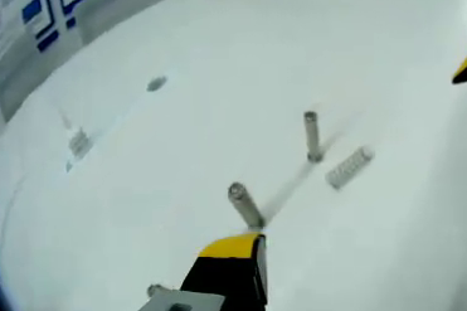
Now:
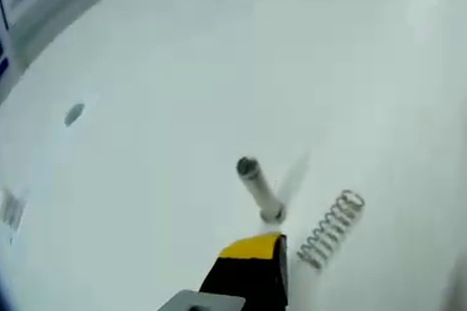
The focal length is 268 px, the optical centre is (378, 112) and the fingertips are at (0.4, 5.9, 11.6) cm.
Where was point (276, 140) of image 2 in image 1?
[323, 116]
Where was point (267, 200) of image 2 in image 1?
[315, 146]
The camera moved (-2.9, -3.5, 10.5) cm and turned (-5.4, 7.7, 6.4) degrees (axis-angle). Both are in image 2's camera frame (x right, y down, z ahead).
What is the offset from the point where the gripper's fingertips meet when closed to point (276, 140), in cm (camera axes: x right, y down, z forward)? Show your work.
Same point in image 1: (323, 116)
Lens distortion: small
Without the rotation = (323, 116) rotated by (5.4, -7.7, -6.4) degrees = (283, 99)
Disparity in y = 99 − 140 = -41 px
Pixels from centre = 99 − 112 = -13 px
Depth = (focal length × move down − pixels from centre × move ahead) ÷ disparity = (268 × (-3.5) − (-13) × 10.5) ÷ (-41) = (-938 − (-136.5)) ÷ (-41) = -801.5 ÷ (-41) = 19.5 cm
Right of the camera ≈ -7.9 cm
Down from the camera ≈ 2.2 cm
Offset = (right, down, depth) − fingertips = (-7.9, 2.2, 19.5) − (0.4, 5.9, 11.6) = (-8.3, -3.7, 7.9) cm
Between the fingers? no
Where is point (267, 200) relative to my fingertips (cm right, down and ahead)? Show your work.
Same point in image 1: (315, 146)
Lens distortion: too large to triangulate
Depth by eye ≈ 12.7 cm
Right of the camera ≈ -5.8 cm
Down from the camera ≈ 4.7 cm
Offset = (right, down, depth) − fingertips = (-5.8, 4.7, 12.7) − (0.4, 5.9, 11.6) = (-6.2, -1.2, 1.1) cm
Between the fingers? no
